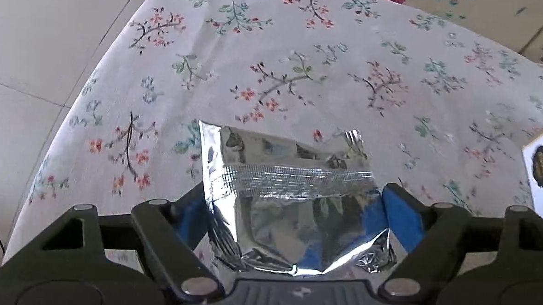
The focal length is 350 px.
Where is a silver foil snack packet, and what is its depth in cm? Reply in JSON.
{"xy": [291, 208], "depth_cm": 12.6}
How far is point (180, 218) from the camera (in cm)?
10.0
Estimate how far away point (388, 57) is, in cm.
31.1
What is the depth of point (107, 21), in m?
0.610
